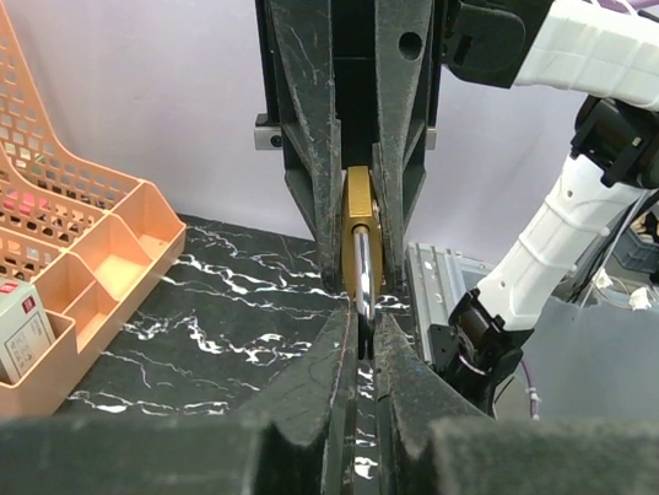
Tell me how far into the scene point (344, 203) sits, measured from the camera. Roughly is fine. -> 171 millimeters
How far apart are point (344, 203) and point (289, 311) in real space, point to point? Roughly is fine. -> 552 millimeters
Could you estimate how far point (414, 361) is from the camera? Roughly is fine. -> 103 millimeters
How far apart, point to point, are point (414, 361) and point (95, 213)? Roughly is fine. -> 634 millimeters
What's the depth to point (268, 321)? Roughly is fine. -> 689 millimeters
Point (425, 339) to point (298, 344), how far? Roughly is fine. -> 181 millimeters
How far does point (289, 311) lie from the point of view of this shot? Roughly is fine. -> 712 millimeters
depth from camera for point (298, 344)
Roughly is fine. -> 671 millimeters
